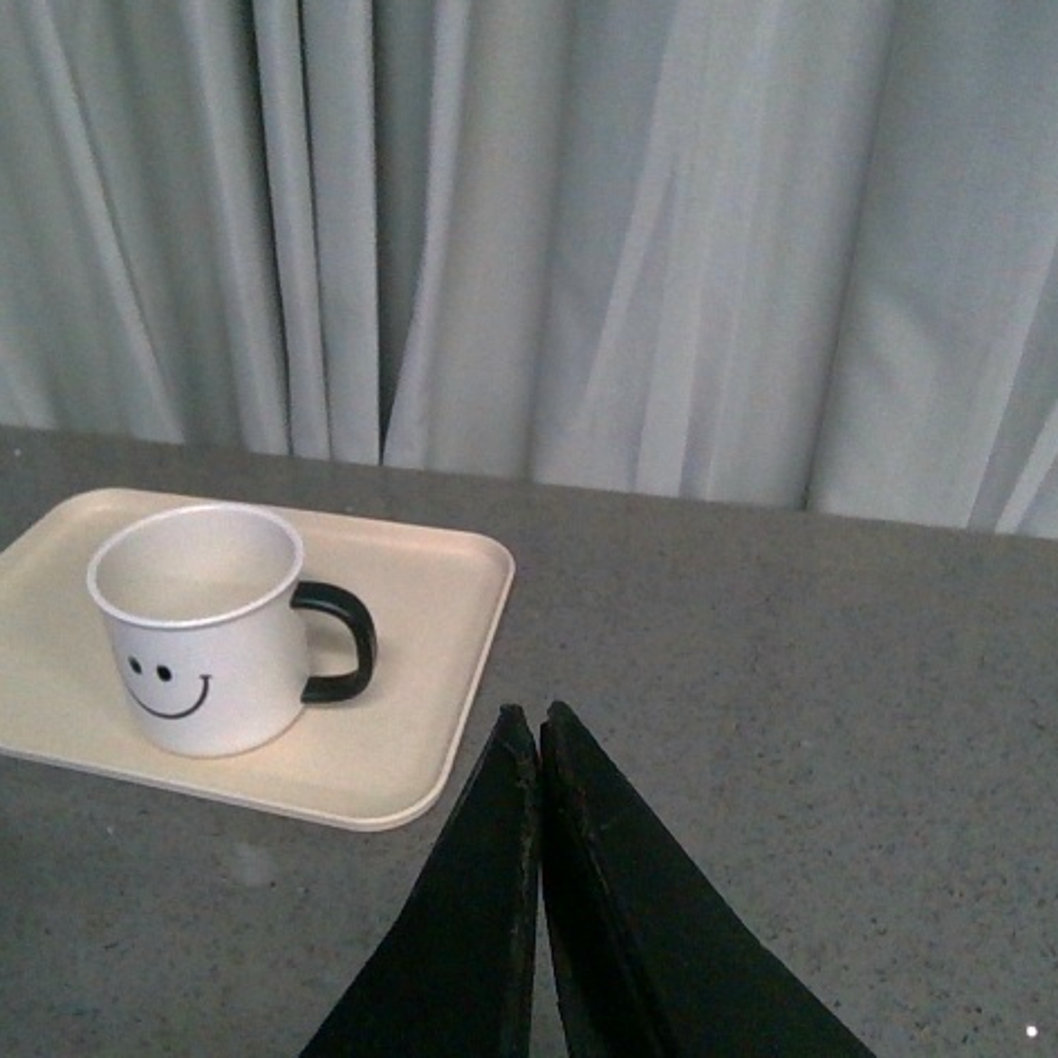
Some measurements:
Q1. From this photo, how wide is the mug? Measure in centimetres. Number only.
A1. 9.6

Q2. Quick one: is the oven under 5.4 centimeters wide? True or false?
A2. not in view

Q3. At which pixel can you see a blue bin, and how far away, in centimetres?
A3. not in view

